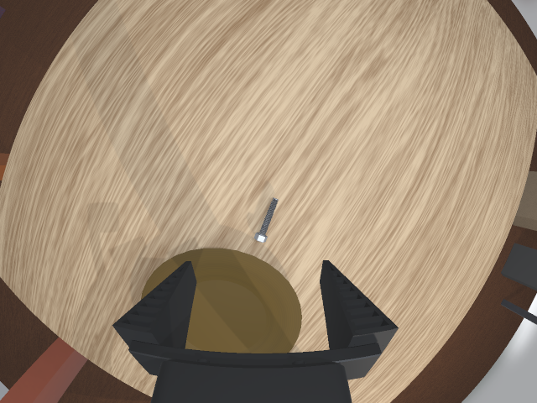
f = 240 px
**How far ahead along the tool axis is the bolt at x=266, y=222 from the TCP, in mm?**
188 millimeters.

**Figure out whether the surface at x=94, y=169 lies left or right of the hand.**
Left.

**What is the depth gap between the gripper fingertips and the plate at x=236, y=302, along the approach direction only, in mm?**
145 millimeters.

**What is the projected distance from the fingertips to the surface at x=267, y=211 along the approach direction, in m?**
0.204 meters.

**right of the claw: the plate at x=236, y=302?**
Nope.

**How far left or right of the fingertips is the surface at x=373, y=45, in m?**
Right by 0.190 meters.

